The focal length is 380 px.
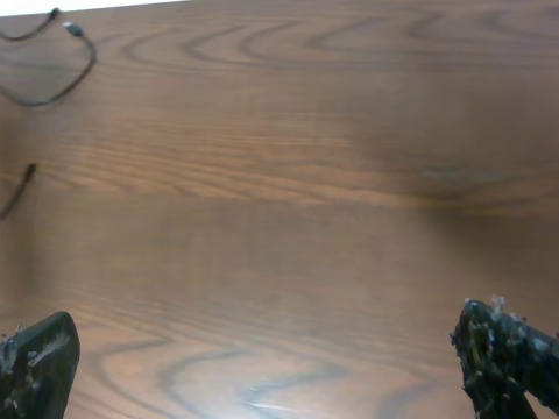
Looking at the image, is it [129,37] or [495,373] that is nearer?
[495,373]

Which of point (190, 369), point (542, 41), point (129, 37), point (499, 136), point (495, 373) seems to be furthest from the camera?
point (129, 37)

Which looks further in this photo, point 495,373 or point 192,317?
point 192,317

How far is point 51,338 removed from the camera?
82 millimetres

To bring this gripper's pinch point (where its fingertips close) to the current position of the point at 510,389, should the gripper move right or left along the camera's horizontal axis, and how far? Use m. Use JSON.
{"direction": "right", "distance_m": 0.056}

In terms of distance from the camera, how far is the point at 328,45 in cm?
53.7

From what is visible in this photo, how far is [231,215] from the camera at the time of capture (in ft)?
1.554

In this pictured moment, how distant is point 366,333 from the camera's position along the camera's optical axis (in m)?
0.402

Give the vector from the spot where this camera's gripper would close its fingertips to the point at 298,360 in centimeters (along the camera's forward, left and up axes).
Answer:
(30.9, -2.6, -12.6)

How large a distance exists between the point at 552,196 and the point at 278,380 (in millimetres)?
350

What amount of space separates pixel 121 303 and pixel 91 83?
14.56 inches

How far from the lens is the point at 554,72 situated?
0.465 m

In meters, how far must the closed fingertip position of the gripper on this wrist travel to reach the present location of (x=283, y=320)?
0.337

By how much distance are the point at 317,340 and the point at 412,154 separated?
0.243 metres

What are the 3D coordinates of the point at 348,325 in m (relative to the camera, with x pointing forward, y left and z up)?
(0.407, -0.073, -0.123)

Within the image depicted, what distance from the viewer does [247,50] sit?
0.561 m

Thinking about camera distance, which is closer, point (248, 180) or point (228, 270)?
point (228, 270)

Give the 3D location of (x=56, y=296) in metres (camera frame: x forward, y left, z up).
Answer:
(0.477, 0.293, -0.114)

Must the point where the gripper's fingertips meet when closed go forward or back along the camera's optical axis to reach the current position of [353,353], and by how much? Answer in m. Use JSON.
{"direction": "forward", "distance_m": 0.303}

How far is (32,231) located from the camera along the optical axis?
1.699 ft

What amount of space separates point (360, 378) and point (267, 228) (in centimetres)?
19.1

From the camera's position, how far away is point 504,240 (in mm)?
410

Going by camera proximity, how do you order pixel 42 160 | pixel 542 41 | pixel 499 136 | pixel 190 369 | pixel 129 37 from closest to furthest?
pixel 190 369, pixel 499 136, pixel 542 41, pixel 42 160, pixel 129 37

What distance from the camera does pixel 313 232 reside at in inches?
17.66

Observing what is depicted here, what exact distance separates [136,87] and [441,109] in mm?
440

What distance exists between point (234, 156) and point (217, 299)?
0.614 ft

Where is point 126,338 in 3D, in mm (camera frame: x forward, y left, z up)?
(443, 184, -155)
